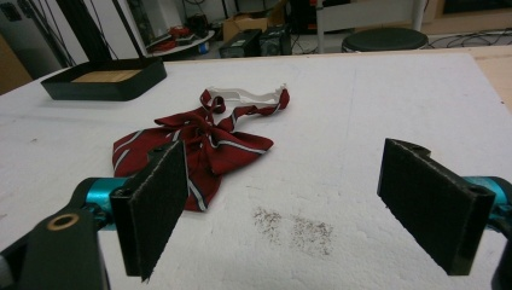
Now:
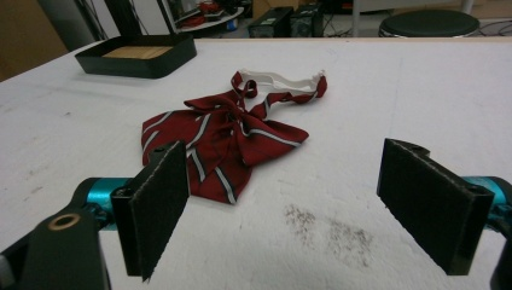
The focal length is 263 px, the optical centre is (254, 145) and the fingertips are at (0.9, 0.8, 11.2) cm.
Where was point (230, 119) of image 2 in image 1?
[199, 134]
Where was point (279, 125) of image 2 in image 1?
[246, 135]
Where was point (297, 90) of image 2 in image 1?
[262, 103]
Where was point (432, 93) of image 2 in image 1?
[383, 99]
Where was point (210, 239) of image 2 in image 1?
[183, 246]
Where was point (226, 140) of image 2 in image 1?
[196, 153]
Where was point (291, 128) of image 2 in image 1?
[257, 138]
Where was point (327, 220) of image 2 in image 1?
[292, 217]
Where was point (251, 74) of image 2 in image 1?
[219, 91]
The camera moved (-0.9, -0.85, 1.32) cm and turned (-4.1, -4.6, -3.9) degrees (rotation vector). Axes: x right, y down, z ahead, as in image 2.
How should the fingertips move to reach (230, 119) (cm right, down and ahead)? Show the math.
Same point in image 1: (199, 134)
Lens distortion: small
Corrected for the turn = (199, 134) rotated by (4.1, 4.6, 3.9) degrees = (222, 112)
Disparity in x = 222 - 230 = -8 px, too small to triangulate
Estimated depth ≈ 24.0 cm
Right of the camera = (x - centre x) · depth / focal length = (230 - 254) · 24.0 / 263 = -2.2 cm
Down from the camera = (y - centre y) · depth / focal length = (119 - 145) · 24.0 / 263 = -2.4 cm
From the fingertips = (right, down, depth) - fingertips = (-2.2, -2.4, 24.0) - (0.9, 0.8, 11.2) = (-3.1, -3.2, 12.8) cm
Would closing now pinch that exact spot? no
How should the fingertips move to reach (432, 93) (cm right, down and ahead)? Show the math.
Same point in image 1: (383, 99)
Lens distortion: small, but the parallax is too slight for a reliable depth
Estimated depth ≈ 24.4 cm
Right of the camera ≈ 16.7 cm
Down from the camera ≈ -4.9 cm
From the fingertips = (right, down, depth) - fingertips = (16.7, -4.9, 24.4) - (0.9, 0.8, 11.2) = (15.8, -5.7, 13.2) cm
Would closing now pinch that exact spot? no
